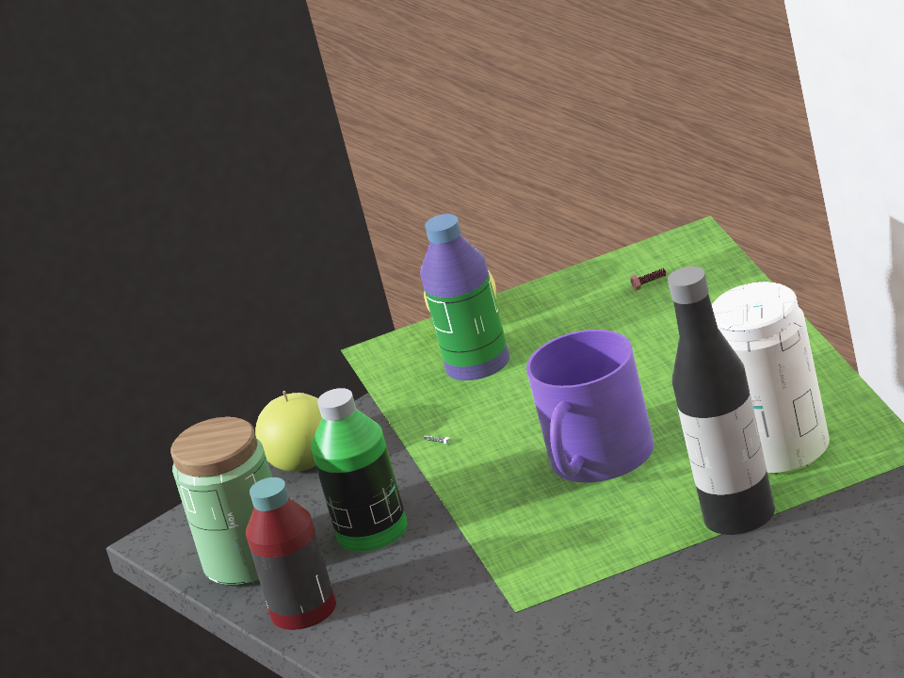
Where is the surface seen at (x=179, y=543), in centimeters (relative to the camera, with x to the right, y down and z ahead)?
(-23.7, 17.8, 328.3)

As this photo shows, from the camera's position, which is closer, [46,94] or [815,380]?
[815,380]

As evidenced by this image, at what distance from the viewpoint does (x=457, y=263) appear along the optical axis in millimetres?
3357

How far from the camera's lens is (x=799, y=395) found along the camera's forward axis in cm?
312.4

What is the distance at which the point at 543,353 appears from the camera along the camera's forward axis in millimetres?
3238

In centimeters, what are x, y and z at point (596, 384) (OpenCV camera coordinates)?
(12.1, 3.8, 316.9)

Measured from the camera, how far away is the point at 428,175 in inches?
209.16

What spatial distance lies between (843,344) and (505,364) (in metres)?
1.328

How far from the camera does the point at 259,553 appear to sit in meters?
3.095

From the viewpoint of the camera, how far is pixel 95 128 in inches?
141.79

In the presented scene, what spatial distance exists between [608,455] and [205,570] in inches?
14.03

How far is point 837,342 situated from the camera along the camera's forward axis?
4.679m

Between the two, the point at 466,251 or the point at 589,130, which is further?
the point at 589,130

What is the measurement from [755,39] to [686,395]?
2470 mm

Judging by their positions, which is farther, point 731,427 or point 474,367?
point 474,367

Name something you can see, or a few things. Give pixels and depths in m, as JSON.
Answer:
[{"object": "jar", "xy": [776, 372], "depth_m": 3.106}, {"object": "bolt", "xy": [646, 278], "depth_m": 3.480}]

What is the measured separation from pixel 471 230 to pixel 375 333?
127.7 cm

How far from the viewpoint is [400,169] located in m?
5.347
